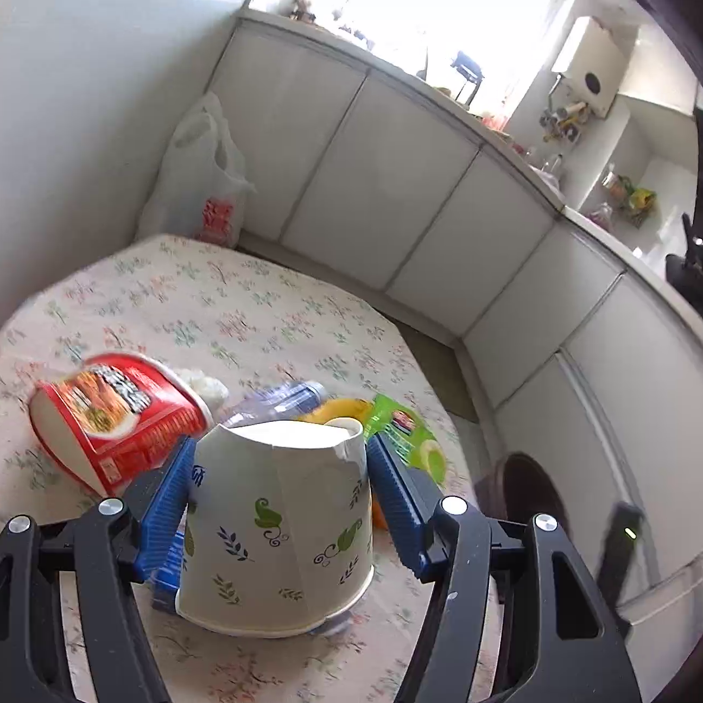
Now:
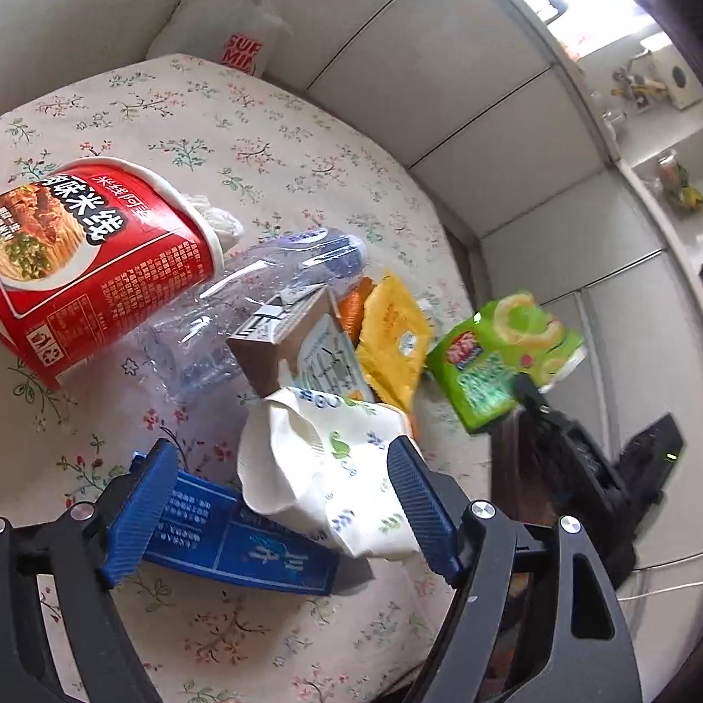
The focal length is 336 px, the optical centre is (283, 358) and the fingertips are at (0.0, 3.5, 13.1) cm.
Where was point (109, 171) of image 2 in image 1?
[134, 363]
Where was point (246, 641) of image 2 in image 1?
[261, 691]
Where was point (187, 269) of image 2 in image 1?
[191, 427]
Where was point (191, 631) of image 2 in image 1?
[214, 679]
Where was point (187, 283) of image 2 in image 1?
[191, 434]
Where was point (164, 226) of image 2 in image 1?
[174, 401]
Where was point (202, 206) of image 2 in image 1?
[198, 378]
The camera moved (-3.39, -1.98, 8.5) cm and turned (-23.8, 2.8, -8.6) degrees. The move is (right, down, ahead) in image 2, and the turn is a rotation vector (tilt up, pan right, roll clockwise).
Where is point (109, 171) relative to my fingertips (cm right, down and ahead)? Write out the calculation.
Match in image 1: (134, 363)
Lens distortion: too large to triangulate
Depth by eye ≈ 11.9 cm
Right of the camera ≈ -7.8 cm
Down from the camera ≈ -8.4 cm
From the fingertips = (right, down, depth) − fingertips = (-7.8, -8.4, 11.9) − (0.0, 3.5, 13.1) = (-7.8, -11.9, -1.2) cm
Is that point where the fingertips would close? no
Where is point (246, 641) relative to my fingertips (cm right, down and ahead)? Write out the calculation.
Match in image 1: (261, 691)
Lens distortion: too large to triangulate
Depth by eye ≈ 15.6 cm
Right of the camera ≈ -2.4 cm
Down from the camera ≈ 18.2 cm
From the fingertips = (right, down, depth) − fingertips = (-2.4, 18.2, 15.6) − (0.0, 3.5, 13.1) = (-2.4, 14.7, 2.5) cm
Is that point where the fingertips would close? no
